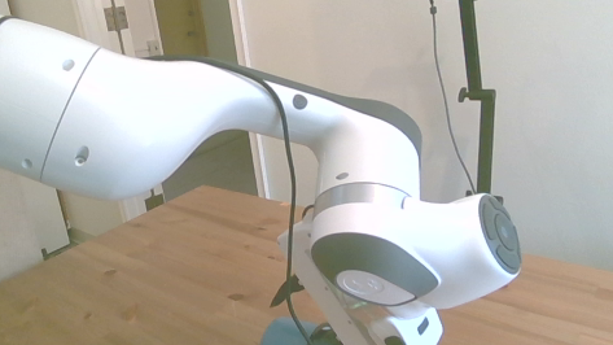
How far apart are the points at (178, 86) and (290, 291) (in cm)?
35.2
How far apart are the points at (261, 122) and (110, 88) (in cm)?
15.6
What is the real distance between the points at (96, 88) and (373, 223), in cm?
22.9
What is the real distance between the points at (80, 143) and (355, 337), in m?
0.388
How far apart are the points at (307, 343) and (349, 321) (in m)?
0.107
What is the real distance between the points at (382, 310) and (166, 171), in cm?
25.9
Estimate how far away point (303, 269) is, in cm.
59.2
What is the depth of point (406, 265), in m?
0.407
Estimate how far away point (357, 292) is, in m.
0.435
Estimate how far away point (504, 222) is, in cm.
43.3
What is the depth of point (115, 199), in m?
0.376
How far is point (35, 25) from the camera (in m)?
0.357
